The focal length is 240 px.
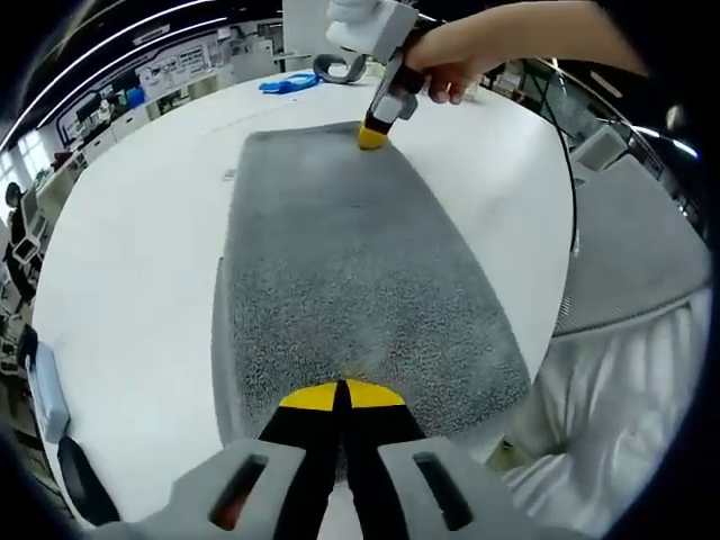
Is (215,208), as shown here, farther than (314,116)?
No

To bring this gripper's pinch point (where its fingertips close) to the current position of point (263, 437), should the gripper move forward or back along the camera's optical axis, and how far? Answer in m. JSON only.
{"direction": "back", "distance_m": 0.063}

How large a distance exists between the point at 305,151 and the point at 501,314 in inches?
9.69

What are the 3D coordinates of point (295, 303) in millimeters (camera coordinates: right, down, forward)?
(-33, 18, 140)

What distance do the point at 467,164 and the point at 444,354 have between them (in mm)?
283

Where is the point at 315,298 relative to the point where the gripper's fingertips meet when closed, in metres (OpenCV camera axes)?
(-0.018, -0.035, 0.017)

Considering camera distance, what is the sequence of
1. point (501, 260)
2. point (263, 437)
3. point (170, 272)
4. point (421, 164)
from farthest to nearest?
point (421, 164), point (501, 260), point (170, 272), point (263, 437)

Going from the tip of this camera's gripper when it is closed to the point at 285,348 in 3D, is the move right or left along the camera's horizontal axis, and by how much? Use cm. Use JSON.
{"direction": "left", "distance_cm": 3.4}

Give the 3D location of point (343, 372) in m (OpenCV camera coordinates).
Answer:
(-0.004, 0.051, 0.115)

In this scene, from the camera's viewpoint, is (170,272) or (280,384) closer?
(280,384)

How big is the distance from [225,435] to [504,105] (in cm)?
142.4

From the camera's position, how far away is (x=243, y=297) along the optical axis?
143 mm

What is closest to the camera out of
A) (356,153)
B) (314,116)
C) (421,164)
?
(356,153)

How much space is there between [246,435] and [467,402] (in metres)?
0.12

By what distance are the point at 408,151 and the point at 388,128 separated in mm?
87

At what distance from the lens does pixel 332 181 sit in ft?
0.67

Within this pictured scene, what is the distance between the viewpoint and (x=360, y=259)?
15.6 centimetres

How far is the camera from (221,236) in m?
0.19

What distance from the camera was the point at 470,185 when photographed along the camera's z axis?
0.833 ft

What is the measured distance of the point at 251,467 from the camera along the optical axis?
0.05 meters

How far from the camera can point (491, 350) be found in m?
0.12

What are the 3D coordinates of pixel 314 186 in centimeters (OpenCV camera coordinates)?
(-3.2, -7.8, 20.2)

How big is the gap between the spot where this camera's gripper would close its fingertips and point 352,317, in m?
0.03

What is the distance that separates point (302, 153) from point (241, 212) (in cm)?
10.1

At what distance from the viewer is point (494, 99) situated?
82.0 centimetres

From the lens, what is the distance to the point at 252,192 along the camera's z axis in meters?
0.20

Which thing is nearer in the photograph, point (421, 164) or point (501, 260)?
point (501, 260)
